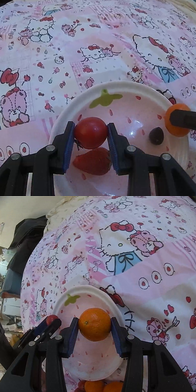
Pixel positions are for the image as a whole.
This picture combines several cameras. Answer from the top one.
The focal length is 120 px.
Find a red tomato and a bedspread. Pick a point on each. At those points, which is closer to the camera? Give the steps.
Red tomato: at (90, 133), depth ≈ 10.4 cm
Bedspread: at (31, 48), depth ≈ 20.8 cm
Compare the depths: 10.4 < 20.8
Answer: red tomato
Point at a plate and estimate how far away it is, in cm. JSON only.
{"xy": [114, 89], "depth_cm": 17.0}
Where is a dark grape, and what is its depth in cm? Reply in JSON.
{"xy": [156, 135], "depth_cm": 14.5}
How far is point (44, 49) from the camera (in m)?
0.212
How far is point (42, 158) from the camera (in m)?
0.064
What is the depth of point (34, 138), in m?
0.129
